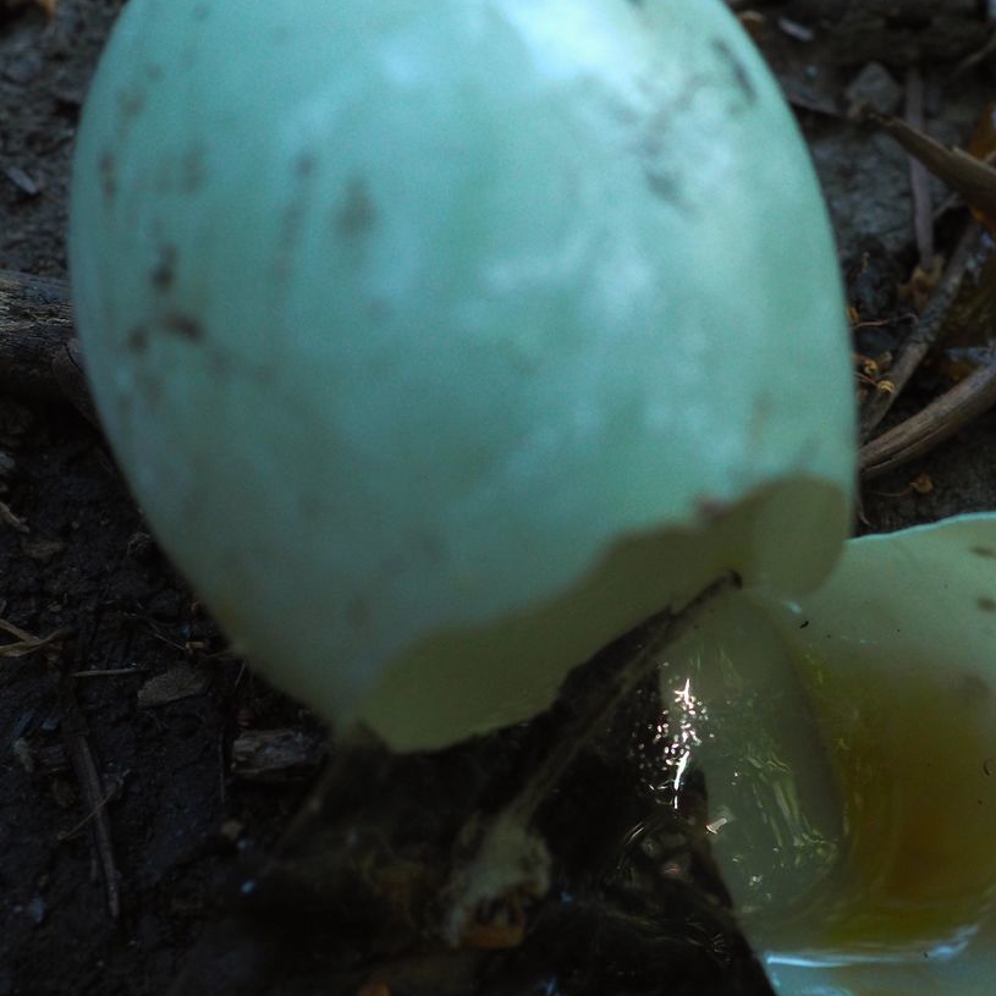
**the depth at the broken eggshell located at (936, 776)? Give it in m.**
0.126 m

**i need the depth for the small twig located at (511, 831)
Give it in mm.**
122 mm

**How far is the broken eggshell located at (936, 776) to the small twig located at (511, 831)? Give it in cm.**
2.6 cm

